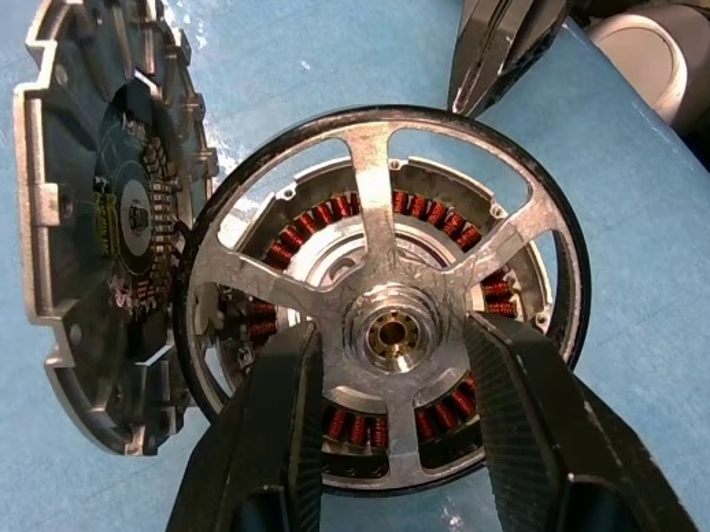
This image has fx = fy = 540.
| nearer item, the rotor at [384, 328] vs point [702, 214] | The rotor at [384, 328]. |
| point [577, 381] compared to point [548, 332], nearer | Point [577, 381]. |
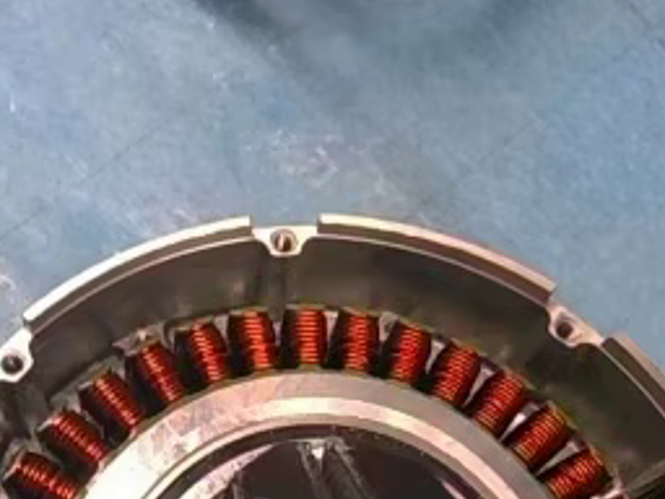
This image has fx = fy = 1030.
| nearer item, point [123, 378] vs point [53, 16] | Point [123, 378]. |
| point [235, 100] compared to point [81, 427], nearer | Point [81, 427]. |
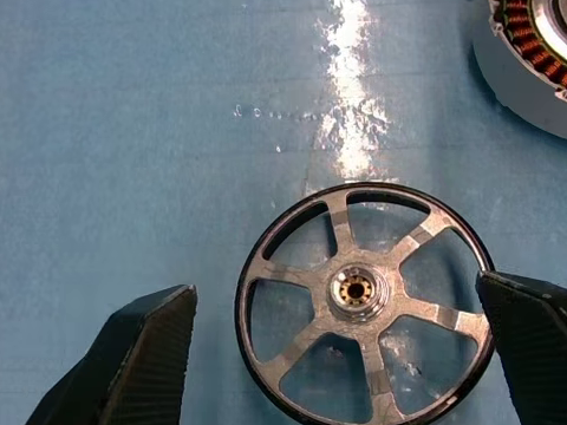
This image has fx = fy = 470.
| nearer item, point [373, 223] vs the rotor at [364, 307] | The rotor at [364, 307]. |
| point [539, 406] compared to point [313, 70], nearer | Point [539, 406]. |
